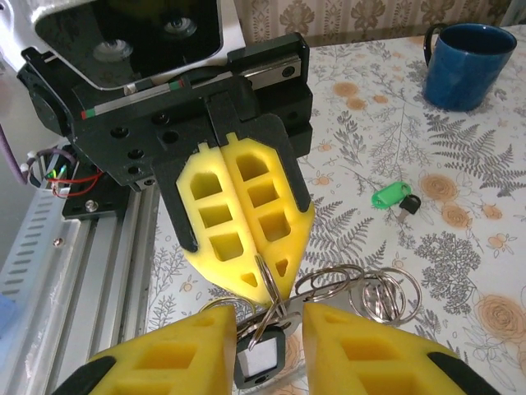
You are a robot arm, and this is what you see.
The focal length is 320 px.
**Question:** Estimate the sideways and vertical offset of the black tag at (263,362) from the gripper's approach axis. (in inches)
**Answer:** It's 0.1in left and 1.3in down.

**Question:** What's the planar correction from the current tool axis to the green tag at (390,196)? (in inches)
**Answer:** The gripper should go 5.5in right and 3.0in down.

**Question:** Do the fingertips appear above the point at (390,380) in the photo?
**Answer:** Yes.

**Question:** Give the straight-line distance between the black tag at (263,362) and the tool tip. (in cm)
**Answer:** Around 3.5cm to the black tag at (263,362).

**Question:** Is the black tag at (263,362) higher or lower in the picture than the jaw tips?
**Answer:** In the picture, the black tag at (263,362) appears lower than the jaw tips.

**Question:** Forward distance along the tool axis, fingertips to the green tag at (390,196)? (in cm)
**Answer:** The green tag at (390,196) is 25.0cm ahead.

